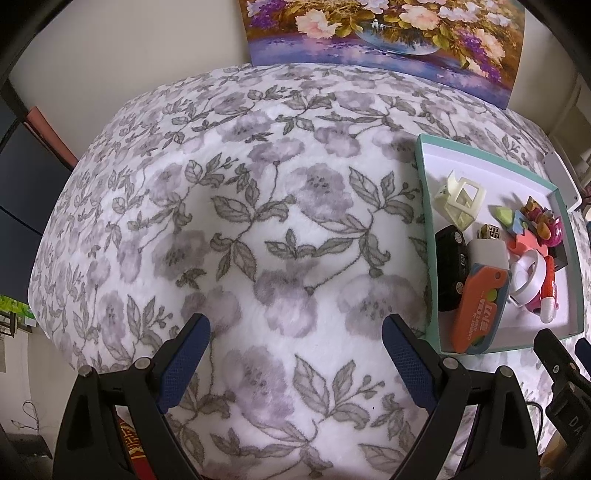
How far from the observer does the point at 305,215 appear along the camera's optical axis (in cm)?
22.0

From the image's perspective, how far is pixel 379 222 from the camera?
207 mm

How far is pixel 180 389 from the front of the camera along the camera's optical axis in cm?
6.7

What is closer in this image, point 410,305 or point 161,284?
point 410,305

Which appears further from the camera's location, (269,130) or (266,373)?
(269,130)

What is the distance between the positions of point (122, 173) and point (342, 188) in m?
0.375

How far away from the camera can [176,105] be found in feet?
1.176

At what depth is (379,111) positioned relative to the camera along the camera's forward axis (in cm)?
26.7

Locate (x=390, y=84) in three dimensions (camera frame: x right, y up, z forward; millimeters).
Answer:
(170, 300, 293)

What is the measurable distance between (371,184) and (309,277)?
0.390ft

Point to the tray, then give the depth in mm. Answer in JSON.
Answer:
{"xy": [430, 259], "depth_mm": 170}

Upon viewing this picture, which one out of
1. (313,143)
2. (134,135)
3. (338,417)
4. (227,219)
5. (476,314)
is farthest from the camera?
(134,135)

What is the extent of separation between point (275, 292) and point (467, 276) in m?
0.168

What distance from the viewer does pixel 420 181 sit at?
21.8 cm

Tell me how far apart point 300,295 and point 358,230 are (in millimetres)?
81

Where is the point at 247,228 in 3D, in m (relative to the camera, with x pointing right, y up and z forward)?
(-0.047, 0.025, 0.223)

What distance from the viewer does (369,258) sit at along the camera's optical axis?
0.196 metres

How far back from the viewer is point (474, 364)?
14.4cm
